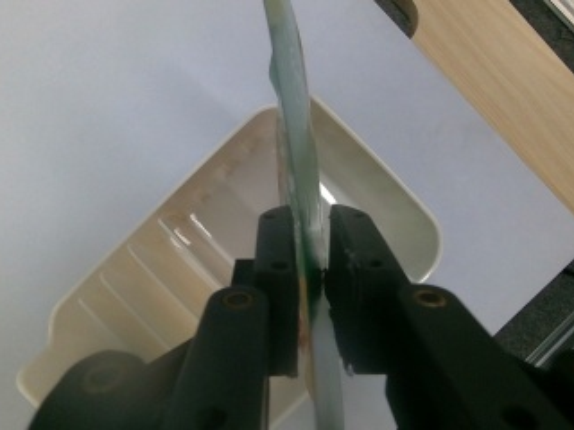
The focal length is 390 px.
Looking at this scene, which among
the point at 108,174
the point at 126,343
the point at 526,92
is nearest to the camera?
the point at 126,343

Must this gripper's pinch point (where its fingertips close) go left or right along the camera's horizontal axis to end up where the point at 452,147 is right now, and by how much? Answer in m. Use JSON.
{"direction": "right", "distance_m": 0.124}

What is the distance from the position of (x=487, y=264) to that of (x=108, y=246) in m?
0.30

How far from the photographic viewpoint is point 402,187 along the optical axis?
0.22m

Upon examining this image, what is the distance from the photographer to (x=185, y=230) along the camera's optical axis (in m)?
0.30

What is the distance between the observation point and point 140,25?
29.6 cm

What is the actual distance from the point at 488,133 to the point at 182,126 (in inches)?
9.49

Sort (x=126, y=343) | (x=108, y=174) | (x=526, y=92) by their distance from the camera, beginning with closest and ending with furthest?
(x=126, y=343)
(x=108, y=174)
(x=526, y=92)

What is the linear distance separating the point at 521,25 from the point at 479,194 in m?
0.15

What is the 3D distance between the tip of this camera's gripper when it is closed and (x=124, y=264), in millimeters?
198

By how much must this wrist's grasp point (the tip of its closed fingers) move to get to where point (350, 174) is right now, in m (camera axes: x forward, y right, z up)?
(0.165, 0.039, 0.035)

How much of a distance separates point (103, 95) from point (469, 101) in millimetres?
297

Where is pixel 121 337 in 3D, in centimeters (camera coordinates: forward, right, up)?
(27.6, -11.9, -8.8)

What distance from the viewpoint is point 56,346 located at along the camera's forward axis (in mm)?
250

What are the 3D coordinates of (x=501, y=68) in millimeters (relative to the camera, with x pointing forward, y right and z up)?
(329, 179, 122)

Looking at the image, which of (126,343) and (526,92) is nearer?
(126,343)

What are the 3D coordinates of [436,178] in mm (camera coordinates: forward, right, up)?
(310, 118, 29)

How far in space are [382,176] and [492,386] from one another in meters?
0.19

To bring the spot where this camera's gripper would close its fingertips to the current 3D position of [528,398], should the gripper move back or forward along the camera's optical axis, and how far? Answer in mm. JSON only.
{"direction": "back", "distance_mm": 63}

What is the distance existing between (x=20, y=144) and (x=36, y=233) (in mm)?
71

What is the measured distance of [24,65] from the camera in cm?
29.4

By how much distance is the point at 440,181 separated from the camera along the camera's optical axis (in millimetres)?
310

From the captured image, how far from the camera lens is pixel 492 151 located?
31.1 centimetres

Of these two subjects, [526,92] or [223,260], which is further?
[526,92]

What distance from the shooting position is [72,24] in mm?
294

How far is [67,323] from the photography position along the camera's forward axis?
0.26 metres

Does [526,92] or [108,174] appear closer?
[108,174]
